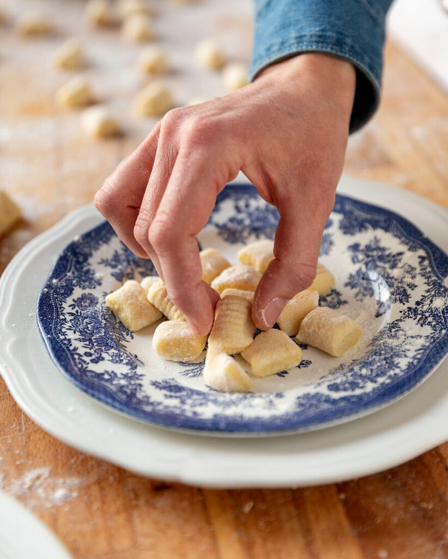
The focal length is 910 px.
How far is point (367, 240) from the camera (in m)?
0.506
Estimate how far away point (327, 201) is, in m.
0.427
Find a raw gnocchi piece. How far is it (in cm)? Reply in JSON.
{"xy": [329, 331], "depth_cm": 42.8}
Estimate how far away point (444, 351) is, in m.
0.411
